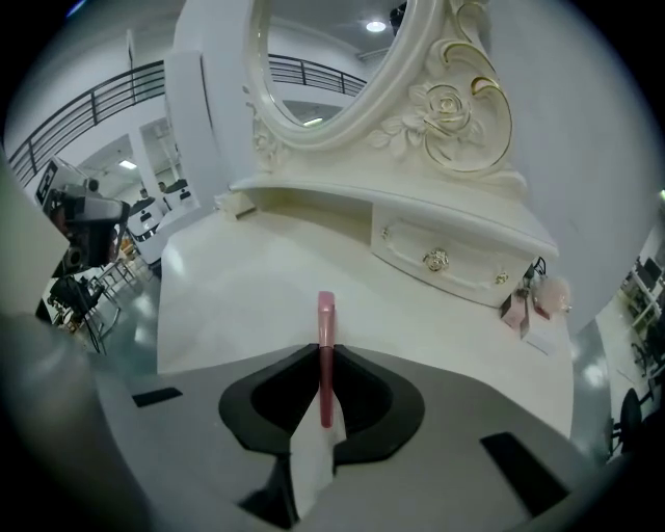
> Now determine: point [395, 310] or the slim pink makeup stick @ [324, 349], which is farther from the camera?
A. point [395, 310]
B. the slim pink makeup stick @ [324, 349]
A
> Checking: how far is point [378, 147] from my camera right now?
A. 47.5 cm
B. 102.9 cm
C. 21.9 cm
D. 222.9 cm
C
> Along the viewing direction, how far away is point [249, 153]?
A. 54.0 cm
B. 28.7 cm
A
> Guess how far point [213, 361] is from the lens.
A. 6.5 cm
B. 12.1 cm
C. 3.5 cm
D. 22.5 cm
B
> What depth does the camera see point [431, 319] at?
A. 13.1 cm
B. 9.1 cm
A
